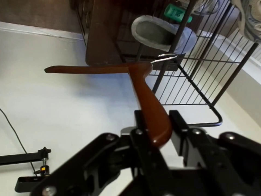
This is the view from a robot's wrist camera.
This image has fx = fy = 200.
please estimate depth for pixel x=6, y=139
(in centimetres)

Approximately 77 centimetres

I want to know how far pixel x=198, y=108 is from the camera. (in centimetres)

Approximately 136 centimetres

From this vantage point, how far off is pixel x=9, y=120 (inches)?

Approximately 33 inches

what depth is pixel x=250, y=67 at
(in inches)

Approximately 69 inches

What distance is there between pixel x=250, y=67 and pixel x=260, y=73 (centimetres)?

Approximately 9 centimetres

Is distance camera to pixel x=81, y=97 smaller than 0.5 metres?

Nope

